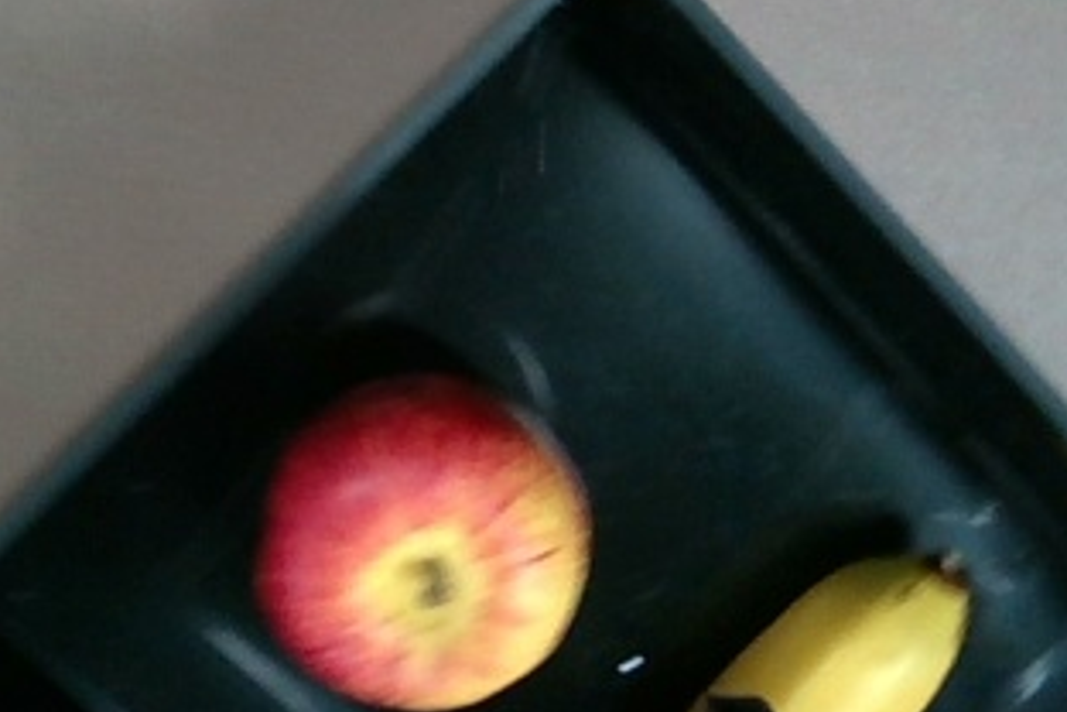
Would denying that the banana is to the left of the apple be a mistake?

no

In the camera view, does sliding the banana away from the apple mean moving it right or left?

right

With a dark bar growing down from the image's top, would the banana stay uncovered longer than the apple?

yes

